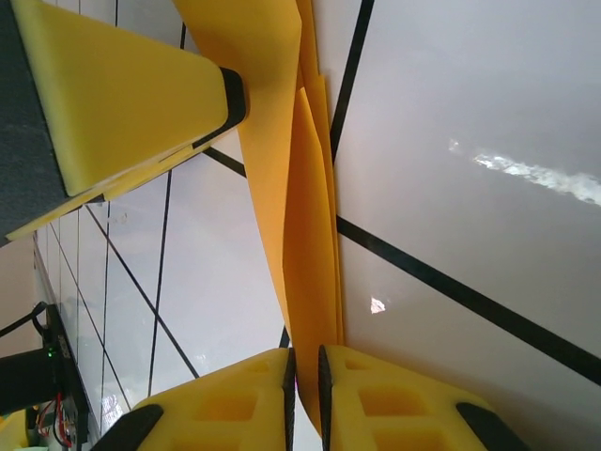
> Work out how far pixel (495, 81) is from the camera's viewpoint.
Looks like 6.5 cm.
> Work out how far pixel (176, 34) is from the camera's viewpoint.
Looks like 16.0 cm.
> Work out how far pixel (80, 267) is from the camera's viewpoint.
Looks like 35.9 cm.
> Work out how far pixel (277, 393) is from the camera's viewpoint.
Looks like 6.7 cm.
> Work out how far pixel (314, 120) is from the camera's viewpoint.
Looks like 9.5 cm.
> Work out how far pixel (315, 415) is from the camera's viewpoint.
Looks like 9.6 cm.
